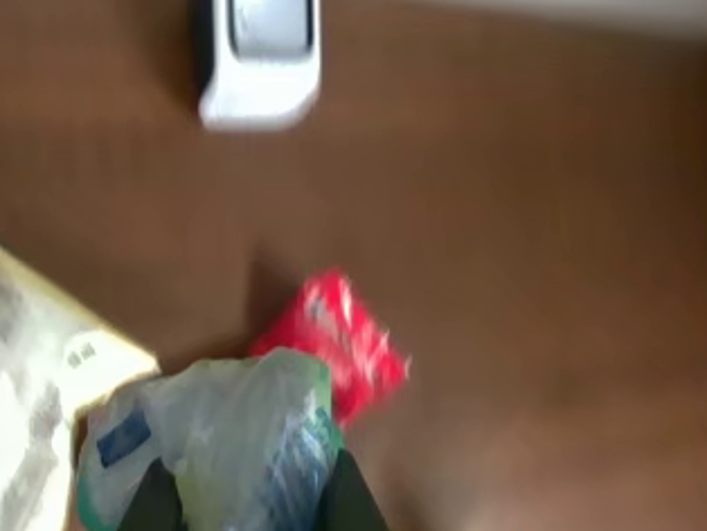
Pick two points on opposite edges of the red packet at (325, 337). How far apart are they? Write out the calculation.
True span ≈ 10.2 cm
Edges: (289, 308), (390, 391)
Span in pixels = sqrt((390 - 289)^2 + (391 - 308)^2) = 131 px
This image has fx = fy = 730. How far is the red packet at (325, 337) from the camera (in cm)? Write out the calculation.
Depth = focal length * true span / span in pixels = 730 * 10.2 / 131 = 56.8 cm
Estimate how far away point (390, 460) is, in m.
0.58
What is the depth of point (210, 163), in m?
0.57
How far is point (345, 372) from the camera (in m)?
0.54
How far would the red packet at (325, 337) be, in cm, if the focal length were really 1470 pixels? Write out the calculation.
Depth = focal length * true span / span in pixels = 1470 * 10.2 / 131 = 114.5 cm
